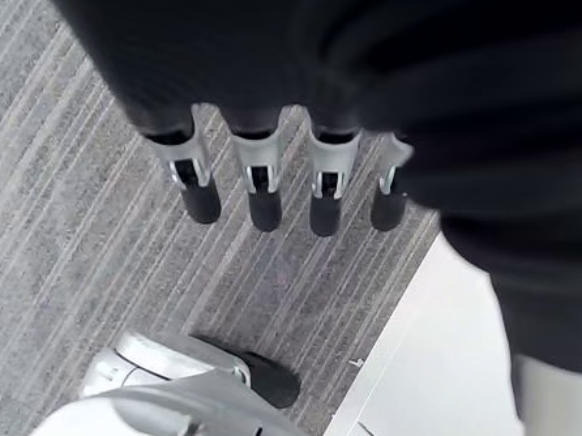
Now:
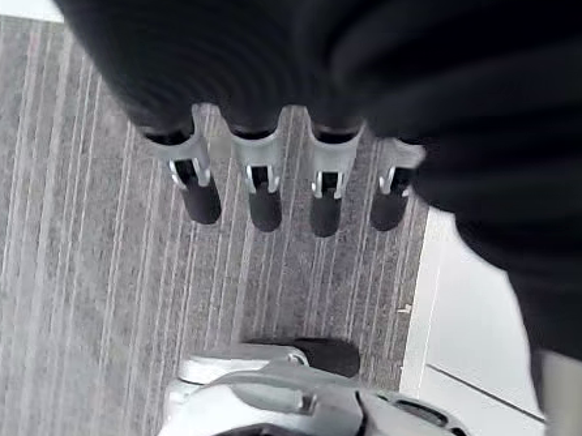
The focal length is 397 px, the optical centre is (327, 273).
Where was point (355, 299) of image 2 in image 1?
[316, 335]
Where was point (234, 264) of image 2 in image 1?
[215, 257]
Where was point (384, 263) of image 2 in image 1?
[354, 312]
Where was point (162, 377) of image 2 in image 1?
[95, 338]
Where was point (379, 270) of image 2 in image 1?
[347, 317]
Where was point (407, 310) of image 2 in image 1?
[359, 364]
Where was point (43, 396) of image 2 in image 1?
out of view
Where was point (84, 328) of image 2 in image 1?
[34, 257]
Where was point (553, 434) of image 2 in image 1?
on the gripper
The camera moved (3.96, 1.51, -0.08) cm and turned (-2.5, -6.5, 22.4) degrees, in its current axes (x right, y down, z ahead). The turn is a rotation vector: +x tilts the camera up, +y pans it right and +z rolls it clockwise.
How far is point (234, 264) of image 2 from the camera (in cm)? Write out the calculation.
Same point in image 1: (215, 257)
Lens distortion: small
Without the rotation = (215, 257) rotated by (2.5, 6.5, -22.4) degrees = (260, 275)
Parallax in x = 260 - 234 = 26 px
Pixels from centre = 260 - 327 = -67 px
Depth = (focal length * move right - pixels from centre * move ahead) / parallax = (397 * 3.96 - (-67) * (-0.08)) / 26 = (1572.12 - 5.36) / 26 = 1566.76 / 26 = 60.3 cm
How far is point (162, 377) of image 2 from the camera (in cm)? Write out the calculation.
Same point in image 1: (95, 338)
Lens distortion: small
Without the rotation = (95, 338) rotated by (2.5, 6.5, -22.4) degrees = (188, 388)
Parallax in x = 188 - 162 = 26 px
Pixels from centre = 188 - 327 = -139 px
Depth = (focal length * move right - pixels from centre * move ahead) / parallax = (397 * 3.96 - (-139) * (-0.08)) / 26 = (1572.12 - 11.12) / 26 = 1561 / 26 = 60.0 cm
